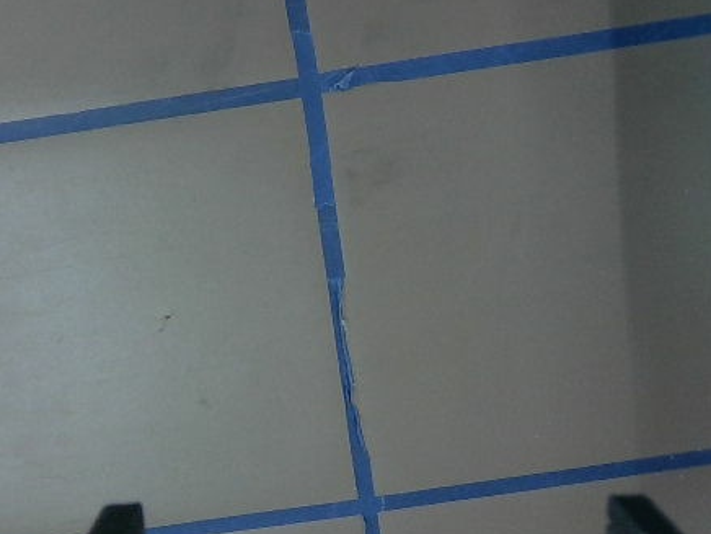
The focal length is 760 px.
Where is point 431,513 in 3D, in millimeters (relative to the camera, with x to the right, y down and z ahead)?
(44, 144, 450)

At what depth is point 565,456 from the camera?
0.445 m

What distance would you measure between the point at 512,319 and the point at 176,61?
22.3 cm

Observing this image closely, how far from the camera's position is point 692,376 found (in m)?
0.436

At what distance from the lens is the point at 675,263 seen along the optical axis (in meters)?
0.416

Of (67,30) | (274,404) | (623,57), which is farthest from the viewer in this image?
(274,404)

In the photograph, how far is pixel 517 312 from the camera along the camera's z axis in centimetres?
41.8

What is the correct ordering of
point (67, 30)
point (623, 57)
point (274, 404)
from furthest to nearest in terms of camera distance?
point (274, 404)
point (623, 57)
point (67, 30)

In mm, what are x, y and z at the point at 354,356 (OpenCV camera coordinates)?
(-1, 49, 419)

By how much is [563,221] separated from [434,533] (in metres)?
0.197

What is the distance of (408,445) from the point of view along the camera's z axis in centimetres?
43.6

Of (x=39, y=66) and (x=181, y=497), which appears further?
(x=181, y=497)

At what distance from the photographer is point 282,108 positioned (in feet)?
1.239

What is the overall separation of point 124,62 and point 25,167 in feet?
0.245

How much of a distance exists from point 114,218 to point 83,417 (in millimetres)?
116

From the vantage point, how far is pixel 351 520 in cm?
44.8

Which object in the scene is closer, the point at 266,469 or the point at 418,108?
the point at 418,108

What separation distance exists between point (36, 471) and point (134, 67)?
23.3 centimetres

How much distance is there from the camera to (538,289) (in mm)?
415

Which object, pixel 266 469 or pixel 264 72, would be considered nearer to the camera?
pixel 264 72

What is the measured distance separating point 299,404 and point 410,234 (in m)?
0.114

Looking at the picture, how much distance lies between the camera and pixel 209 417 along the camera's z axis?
0.423 metres

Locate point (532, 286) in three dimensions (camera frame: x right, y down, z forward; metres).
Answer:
(0.095, 0.010, 0.414)
